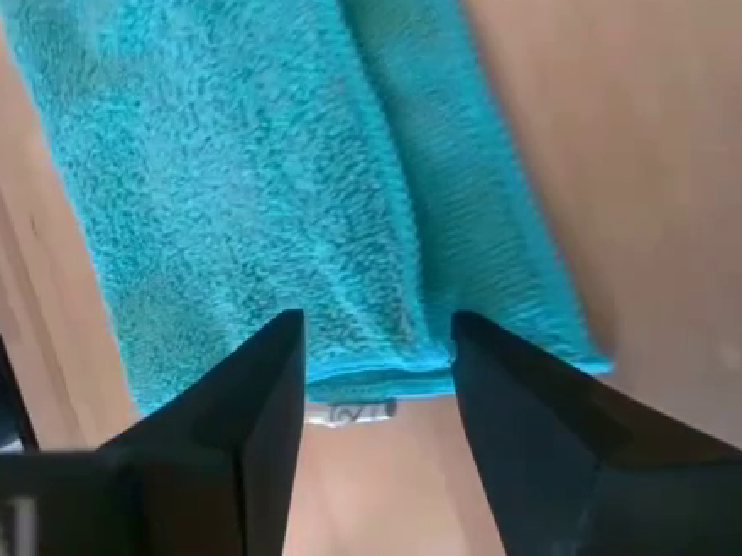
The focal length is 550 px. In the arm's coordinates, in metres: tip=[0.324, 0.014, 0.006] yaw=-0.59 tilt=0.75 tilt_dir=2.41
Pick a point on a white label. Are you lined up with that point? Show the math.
White label: pixel (354, 411)
Where the gripper would land if lowered straight down: (409, 332)
Gap right in the picture ~ -0.017 m
Gap up in the picture ~ -0.026 m
Picture right, in the arm's axes = (cos(yaw), sin(yaw)) = (cos(-0.59), sin(-0.59)) = (0.831, -0.556)
Picture up, in the arm's axes = (-sin(yaw), cos(yaw)) = (0.556, 0.831)
Move = gap right * picture right + gap up * picture up = -0.017 * (0.831, -0.556) + (-0.026) * (0.556, 0.831) = (-0.029, -0.012) m
Target = tip + move = (0.324, 0.014) + (-0.029, -0.012) = (0.295, 0.002) m
Distance to move = sqrt((-0.029)**2 + (-0.012)**2) = 0.031 m
Lined up (within 0.02 m)? 0.031 >= 0.02, so no
